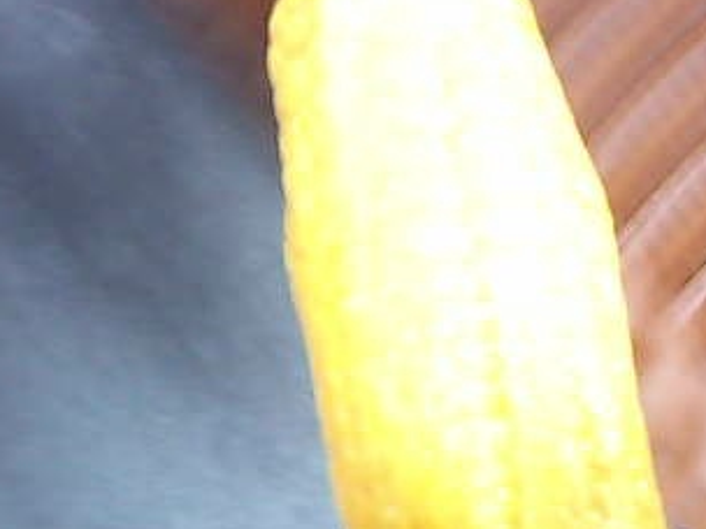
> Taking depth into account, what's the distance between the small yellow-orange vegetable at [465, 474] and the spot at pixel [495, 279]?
2.0 cm.
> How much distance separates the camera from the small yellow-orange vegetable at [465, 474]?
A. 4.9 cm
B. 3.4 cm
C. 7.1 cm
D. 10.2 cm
D. 10.2 cm
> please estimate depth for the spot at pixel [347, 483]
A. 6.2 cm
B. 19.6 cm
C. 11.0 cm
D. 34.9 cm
C. 11.0 cm
